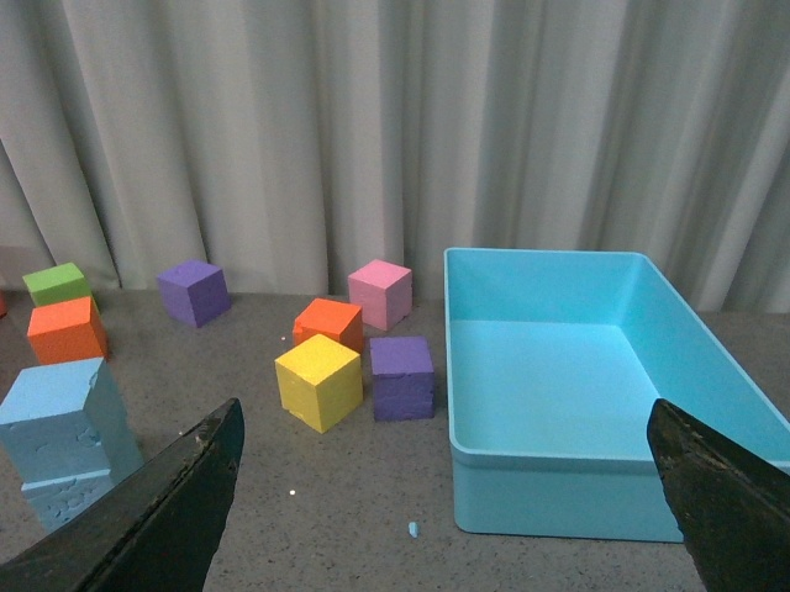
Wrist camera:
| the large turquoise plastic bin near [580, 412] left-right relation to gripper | right |
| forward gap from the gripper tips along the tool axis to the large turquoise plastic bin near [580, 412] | 30 centimeters |
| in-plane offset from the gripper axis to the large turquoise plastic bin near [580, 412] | right: 18 centimeters and down: 27 centimeters |
